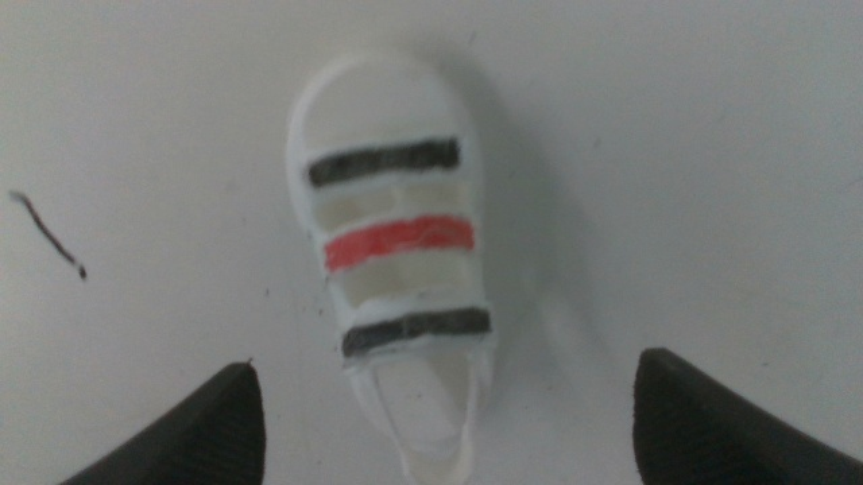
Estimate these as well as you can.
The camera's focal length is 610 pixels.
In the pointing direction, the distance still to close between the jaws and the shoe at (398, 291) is 50 mm.
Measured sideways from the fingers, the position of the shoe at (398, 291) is 14 mm to the left.
